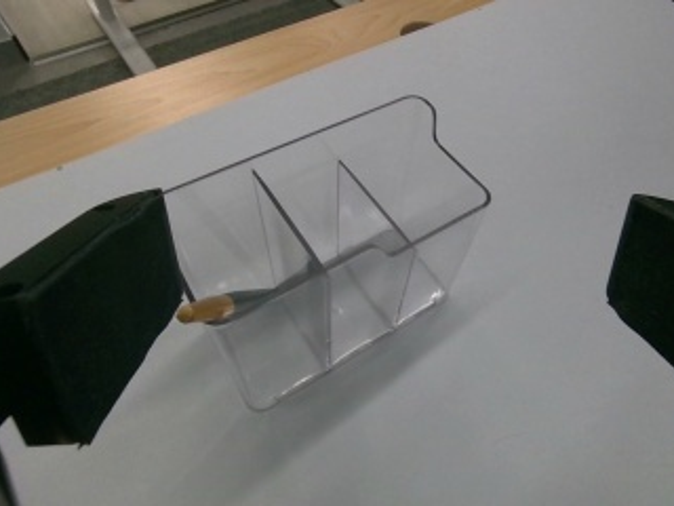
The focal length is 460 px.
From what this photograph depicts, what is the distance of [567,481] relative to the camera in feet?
0.676

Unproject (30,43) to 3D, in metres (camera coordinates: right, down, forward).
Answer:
(-0.875, -0.601, 1.366)

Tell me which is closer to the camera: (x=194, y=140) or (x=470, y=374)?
(x=470, y=374)

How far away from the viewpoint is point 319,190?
220 mm

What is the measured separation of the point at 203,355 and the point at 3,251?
0.459 feet

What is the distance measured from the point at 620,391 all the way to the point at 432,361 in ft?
0.328

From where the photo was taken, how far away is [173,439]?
0.220 m

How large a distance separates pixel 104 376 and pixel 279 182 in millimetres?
138

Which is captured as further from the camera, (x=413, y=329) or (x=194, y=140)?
(x=194, y=140)

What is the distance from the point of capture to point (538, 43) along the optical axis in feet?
1.344

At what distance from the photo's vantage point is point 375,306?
209 mm

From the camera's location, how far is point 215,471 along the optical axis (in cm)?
21.2

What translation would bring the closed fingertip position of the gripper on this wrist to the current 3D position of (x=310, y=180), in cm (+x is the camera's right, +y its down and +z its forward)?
(-2.4, -2.9, 10.3)

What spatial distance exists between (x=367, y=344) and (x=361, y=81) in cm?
22.9

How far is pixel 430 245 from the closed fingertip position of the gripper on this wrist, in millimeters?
85

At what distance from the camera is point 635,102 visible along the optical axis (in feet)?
1.194

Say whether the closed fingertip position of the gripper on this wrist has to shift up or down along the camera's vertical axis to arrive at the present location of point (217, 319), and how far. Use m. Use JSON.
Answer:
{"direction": "down", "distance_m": 0.025}

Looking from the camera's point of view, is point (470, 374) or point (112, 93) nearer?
point (470, 374)

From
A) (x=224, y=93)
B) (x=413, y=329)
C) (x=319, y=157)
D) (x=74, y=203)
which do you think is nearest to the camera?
(x=319, y=157)

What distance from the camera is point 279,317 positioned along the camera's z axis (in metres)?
0.160

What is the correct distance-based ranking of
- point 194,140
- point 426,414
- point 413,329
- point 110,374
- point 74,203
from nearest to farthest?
point 110,374 < point 426,414 < point 413,329 < point 74,203 < point 194,140

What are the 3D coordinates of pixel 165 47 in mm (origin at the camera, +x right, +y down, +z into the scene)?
(-530, -638, 1453)

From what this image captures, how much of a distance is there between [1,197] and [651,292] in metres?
0.352

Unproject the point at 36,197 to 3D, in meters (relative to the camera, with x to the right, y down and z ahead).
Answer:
(-0.190, -0.035, 0.303)

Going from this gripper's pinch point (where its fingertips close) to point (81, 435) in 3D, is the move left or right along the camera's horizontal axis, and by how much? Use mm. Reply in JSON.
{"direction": "left", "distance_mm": 48}

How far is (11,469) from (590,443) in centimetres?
27.0

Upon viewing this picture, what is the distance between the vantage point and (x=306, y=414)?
22.6cm
